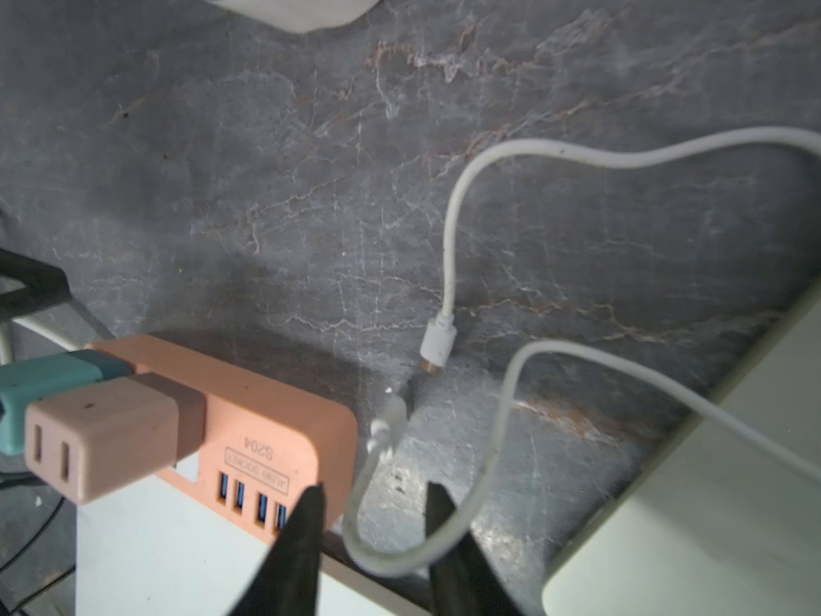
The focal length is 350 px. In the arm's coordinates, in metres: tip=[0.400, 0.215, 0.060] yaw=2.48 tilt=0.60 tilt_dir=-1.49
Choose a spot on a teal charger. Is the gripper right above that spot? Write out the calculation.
Teal charger: at (24, 382)
Spot straight below the gripper: (430, 432)
Gap right in the picture ≈ -0.147 m
Gap up in the picture ≈ 0.019 m
Picture right, in the arm's axes = (cos(yaw), sin(yaw)) = (cos(2.48), sin(2.48)) = (-0.789, 0.614)
Picture up, in the arm's axes = (-sin(yaw), cos(yaw)) = (-0.614, -0.789)
Move = gap right × picture right + gap up × picture up = -0.147 × (-0.789, 0.614) + 0.019 × (-0.614, -0.789) = (0.104, -0.105) m
Target = tip + move = (0.400, 0.215) + (0.104, -0.105) = (0.504, 0.110) m
Length of the move = √(0.104² + (-0.105)²) = 0.148 m
Lined up (within 0.02 m)? 0.148 ≥ 0.02, so no
